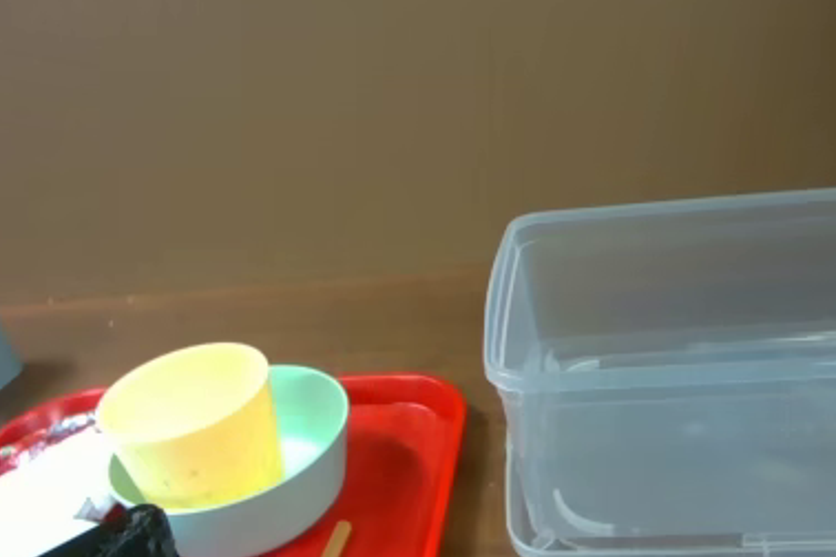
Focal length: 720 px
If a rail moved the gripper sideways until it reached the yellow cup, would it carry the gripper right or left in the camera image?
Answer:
left
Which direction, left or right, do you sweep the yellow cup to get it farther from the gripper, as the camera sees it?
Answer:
left
